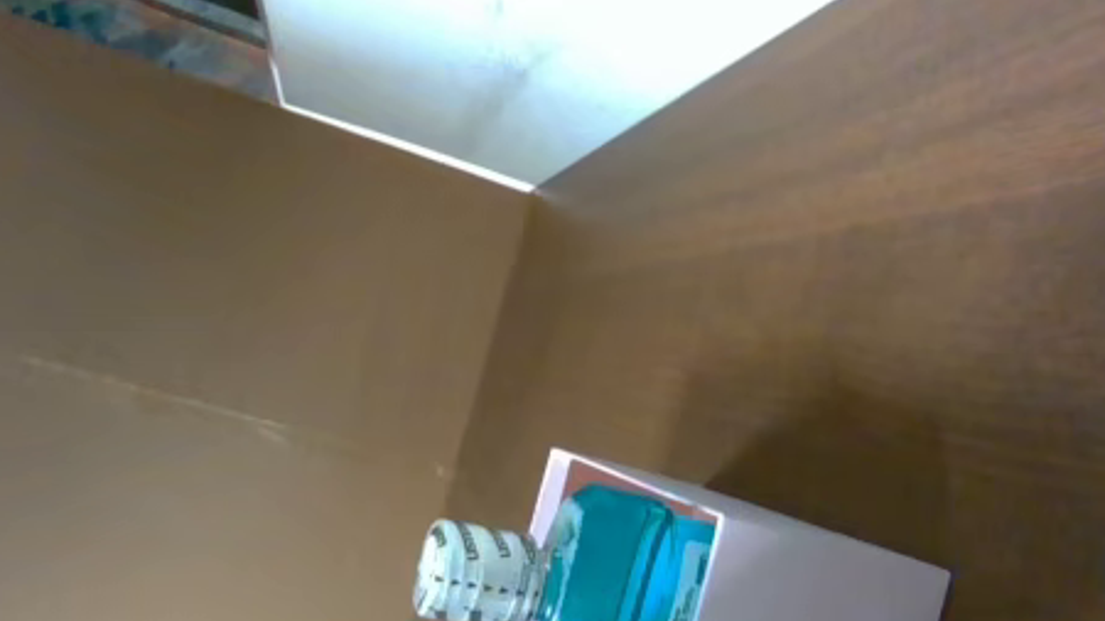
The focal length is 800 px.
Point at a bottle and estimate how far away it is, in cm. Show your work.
Pixel: (617, 568)
Edge pixels: (424, 554), (696, 608)
Apparent size = √((696 − 424)² + (608 − 554)²) = 277 px
True size ≈ 9.0 cm
Distance = focal length × true size / apparent size = 800 × 9.0 / 277 = 26.0 cm
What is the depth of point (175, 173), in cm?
104.9
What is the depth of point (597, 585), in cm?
25.5
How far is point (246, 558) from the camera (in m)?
1.088
